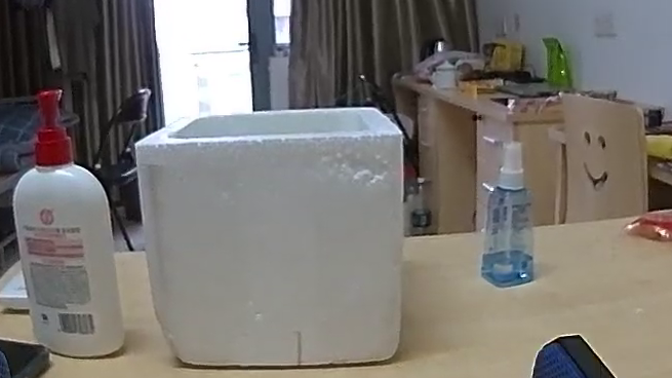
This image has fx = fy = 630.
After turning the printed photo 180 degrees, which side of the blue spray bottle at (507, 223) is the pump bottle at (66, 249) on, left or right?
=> right
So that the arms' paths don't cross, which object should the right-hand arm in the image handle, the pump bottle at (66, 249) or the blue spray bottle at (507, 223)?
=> the blue spray bottle
